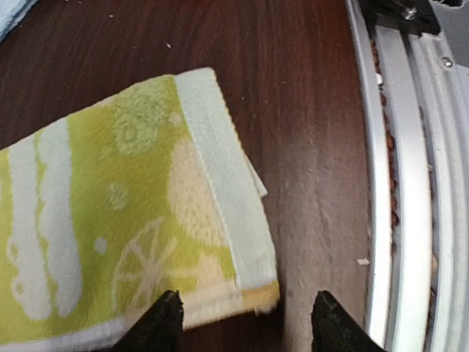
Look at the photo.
- How far off is the towel @ [127, 202] from the fingertips in each gripper direction? [millimetres]
- Left by 57 mm / up by 18 mm / forward by 42 mm.
